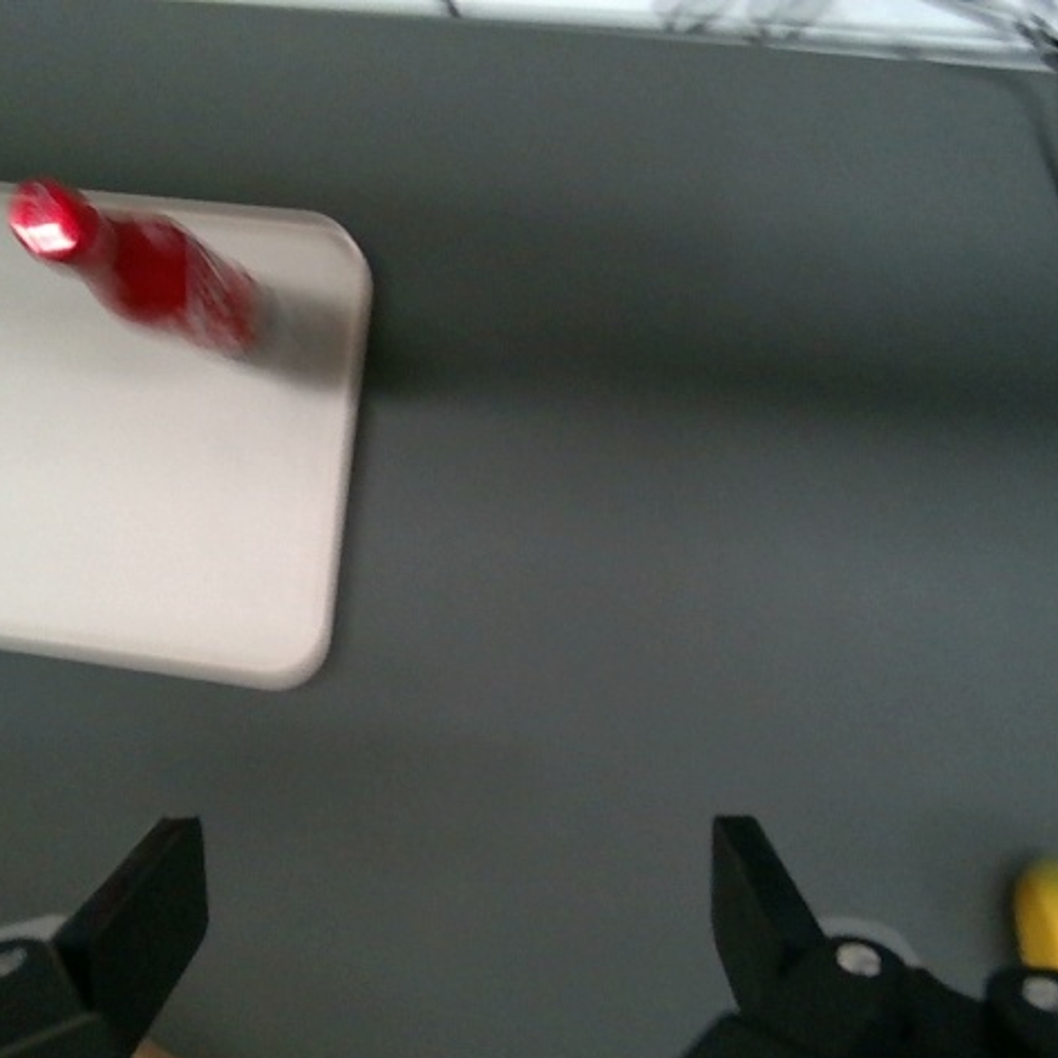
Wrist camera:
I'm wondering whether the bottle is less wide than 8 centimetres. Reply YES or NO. YES
